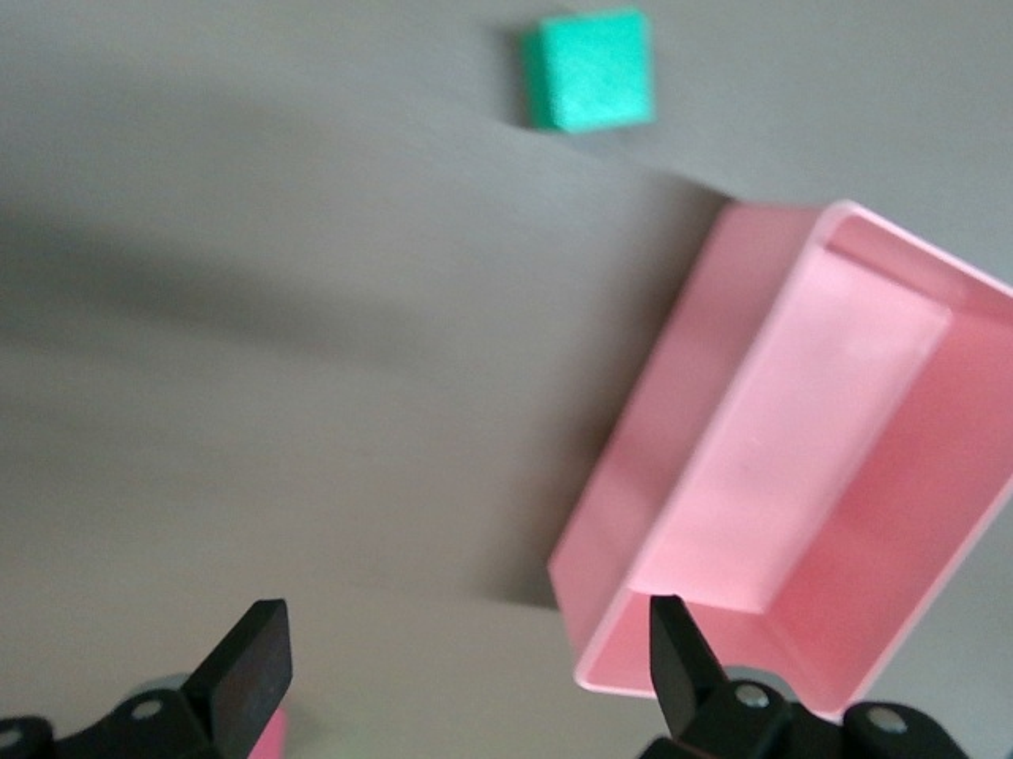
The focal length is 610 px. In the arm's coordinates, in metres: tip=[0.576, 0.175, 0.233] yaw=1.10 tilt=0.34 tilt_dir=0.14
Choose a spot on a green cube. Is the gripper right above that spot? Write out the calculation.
Green cube: pixel (586, 62)
Going straight down, the gripper lands at: (412, 338)
Gap right in the picture ≈ 0.088 m
Gap up in the picture ≈ 0.147 m
Picture right, in the arm's axes = (cos(yaw), sin(yaw)) = (cos(1.10), sin(1.10)) = (0.454, 0.891)
Picture up, in the arm's axes = (-sin(yaw), cos(yaw)) = (-0.891, 0.454)
Move = gap right · picture right + gap up · picture up = 0.088 · (0.454, 0.891) + 0.147 · (-0.891, 0.454) = (-0.091, 0.145) m
Goal = tip + move = (0.576, 0.175) + (-0.091, 0.145) = (0.485, 0.320) m
Distance to move = √((-0.091)² + 0.145²) = 0.171 m
Lined up (within 0.02 m)? 0.171 ≥ 0.02, so no
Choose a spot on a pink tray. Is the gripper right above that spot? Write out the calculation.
Pink tray: pixel (808, 462)
Going straight down, the gripper lands at: (412, 338)
Gap right in the picture ≈ 0.302 m
Gap up in the picture ≈ -0.129 m
Picture right, in the arm's axes = (cos(yaw), sin(yaw)) = (cos(1.10), sin(1.10)) = (0.454, 0.891)
Picture up, in the arm's axes = (-sin(yaw), cos(yaw)) = (-0.891, 0.454)
Move = gap right · picture right + gap up · picture up = 0.302 · (0.454, 0.891) + (-0.129) · (-0.891, 0.454) = (0.252, 0.211) m
Goal = tip + move = (0.576, 0.175) + (0.252, 0.211) = (0.828, 0.386) m
Distance to move = √(0.252² + 0.211²) = 0.329 m
Lined up (within 0.02 m)? 0.329 ≥ 0.02, so no
